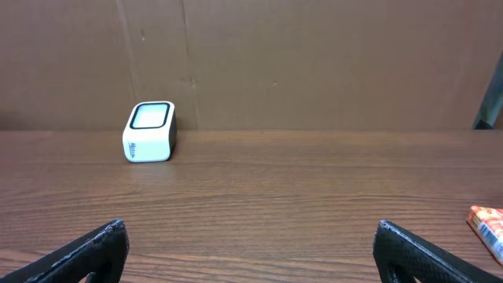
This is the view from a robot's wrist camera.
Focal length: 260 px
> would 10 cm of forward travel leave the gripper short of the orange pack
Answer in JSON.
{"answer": true}
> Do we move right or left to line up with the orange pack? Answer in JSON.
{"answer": "right"}
